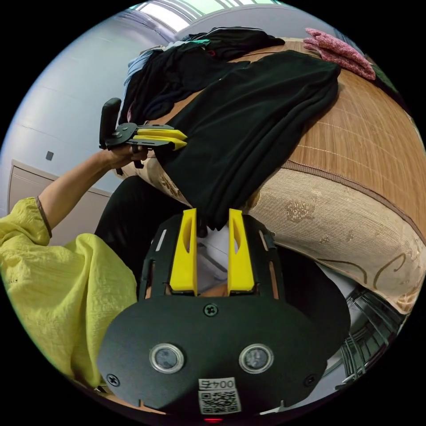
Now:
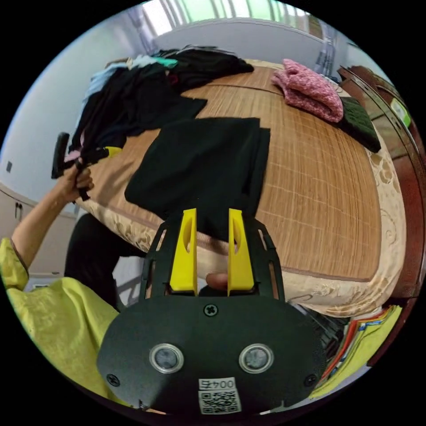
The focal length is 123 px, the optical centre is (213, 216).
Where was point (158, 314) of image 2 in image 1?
on the gripper
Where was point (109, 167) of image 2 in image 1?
hidden
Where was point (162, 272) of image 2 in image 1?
on the gripper
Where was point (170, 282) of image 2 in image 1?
on the gripper
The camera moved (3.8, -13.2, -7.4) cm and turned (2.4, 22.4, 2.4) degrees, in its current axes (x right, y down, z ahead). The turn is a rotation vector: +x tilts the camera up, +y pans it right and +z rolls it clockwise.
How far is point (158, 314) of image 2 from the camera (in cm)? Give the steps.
Same point in image 1: it moves with the camera, so can't triangulate
Depth ≈ 4.1 cm
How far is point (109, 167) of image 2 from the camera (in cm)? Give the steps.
Same point in image 1: hidden, so can't triangulate
Depth ≈ 36.4 cm
